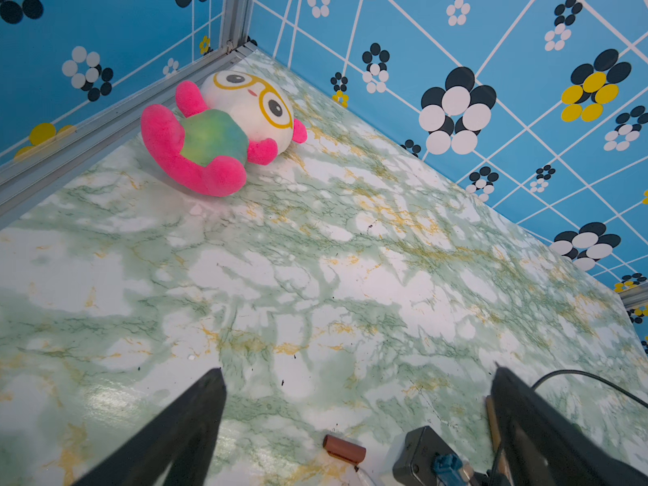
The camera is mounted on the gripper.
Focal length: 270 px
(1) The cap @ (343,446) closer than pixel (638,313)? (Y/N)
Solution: Y.
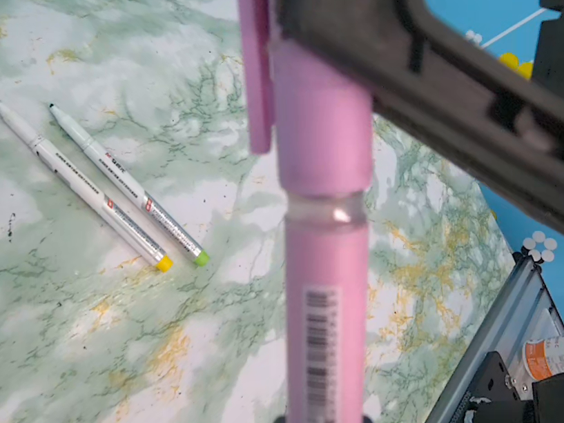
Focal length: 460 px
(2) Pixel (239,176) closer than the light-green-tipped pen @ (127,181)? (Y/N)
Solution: N.
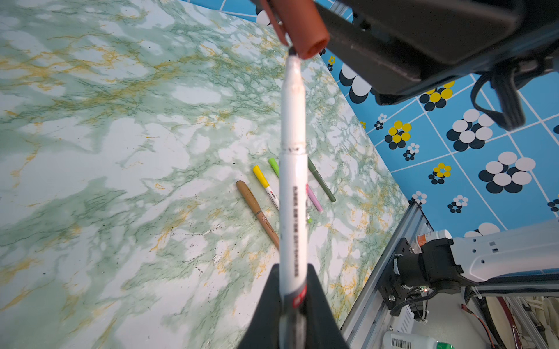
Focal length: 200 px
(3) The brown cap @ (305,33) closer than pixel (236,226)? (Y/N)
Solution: Y.
